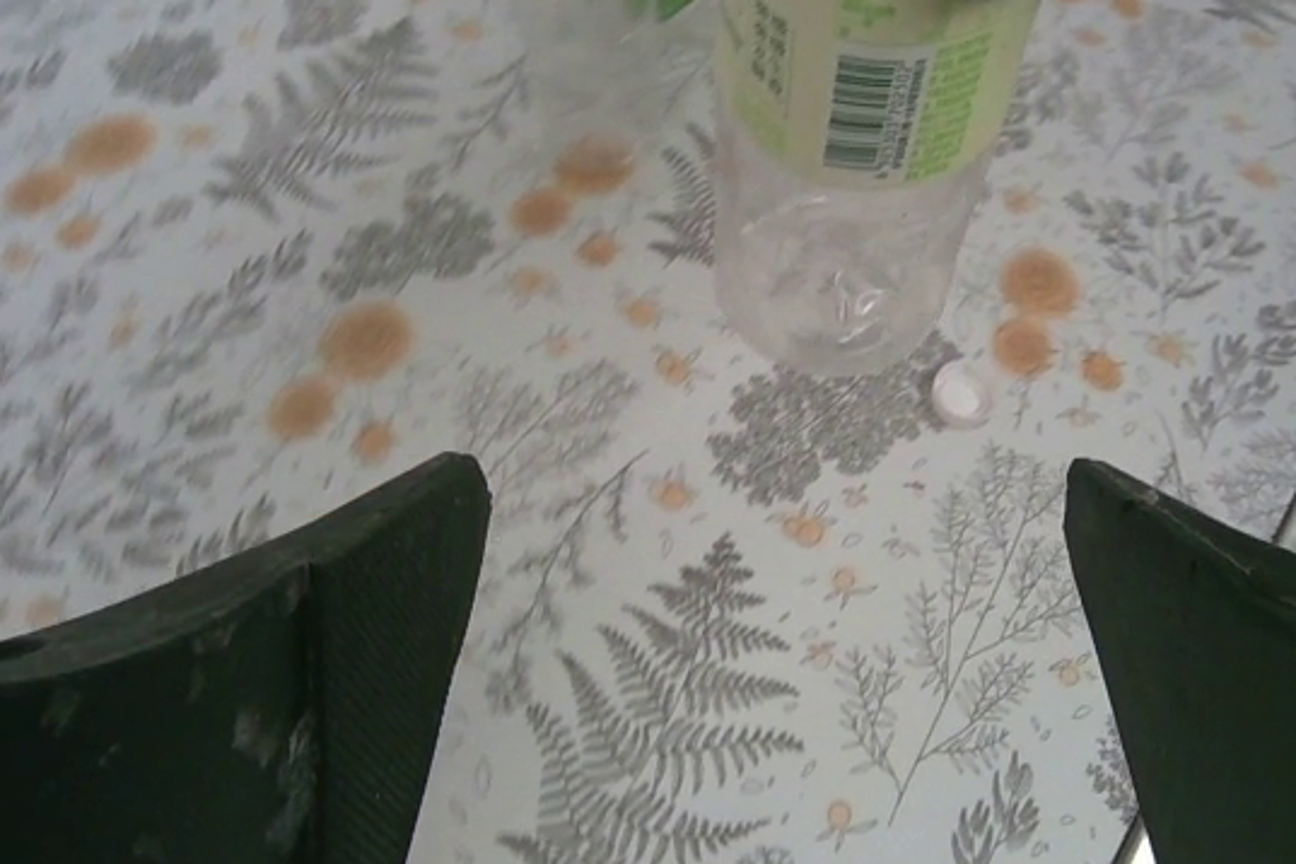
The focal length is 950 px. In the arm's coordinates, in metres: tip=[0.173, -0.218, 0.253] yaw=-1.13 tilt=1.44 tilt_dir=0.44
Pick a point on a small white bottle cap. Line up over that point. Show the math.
Small white bottle cap: at (961, 397)
Going straight down, the gripper lands at: (747, 759)
Gap right in the picture ≈ 0.095 m
Gap up in the picture ≈ 0.157 m
Picture right, in the arm's axes = (cos(yaw), sin(yaw)) = (cos(-1.13), sin(-1.13)) = (0.427, -0.904)
Picture up, in the arm's axes = (-sin(yaw), cos(yaw)) = (0.904, 0.427)
Move = gap right * picture right + gap up * picture up = 0.095 * (0.427, -0.904) + 0.157 * (0.904, 0.427) = (0.182, -0.019) m
New position = tip + move = (0.173, -0.218) + (0.182, -0.019) = (0.355, -0.237) m
Length of the move = sqrt(0.182^2 + (-0.019)^2) = 0.183 m
Lined up already (within 0.02 m)? 0.183 >= 0.02, so no
